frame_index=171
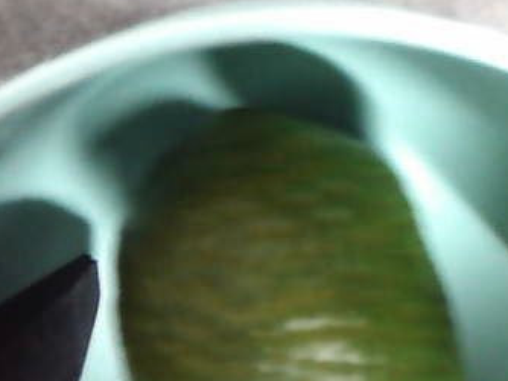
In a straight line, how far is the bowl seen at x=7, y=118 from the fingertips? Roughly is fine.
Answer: about 61 millimeters
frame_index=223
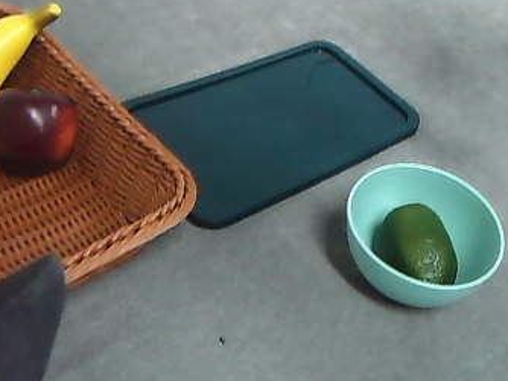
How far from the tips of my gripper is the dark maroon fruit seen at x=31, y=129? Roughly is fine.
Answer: about 432 millimeters
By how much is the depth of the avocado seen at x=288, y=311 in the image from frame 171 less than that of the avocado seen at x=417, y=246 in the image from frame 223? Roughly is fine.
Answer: 417 millimeters
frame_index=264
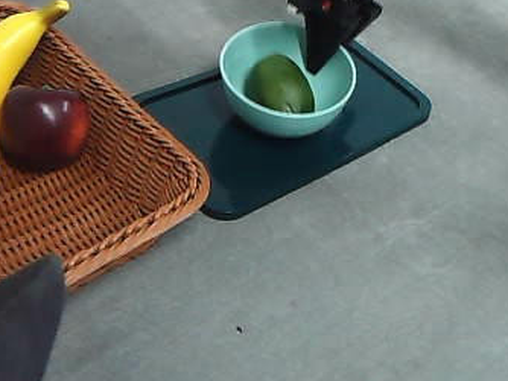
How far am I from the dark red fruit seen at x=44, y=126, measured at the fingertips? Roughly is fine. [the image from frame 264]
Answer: about 430 millimeters
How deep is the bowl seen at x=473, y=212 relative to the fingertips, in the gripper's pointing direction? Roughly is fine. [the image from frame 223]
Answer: about 381 millimeters
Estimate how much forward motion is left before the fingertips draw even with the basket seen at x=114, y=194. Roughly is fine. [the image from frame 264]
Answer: about 371 millimeters
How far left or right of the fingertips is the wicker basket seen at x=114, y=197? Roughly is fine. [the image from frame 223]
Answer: left 158 millimeters
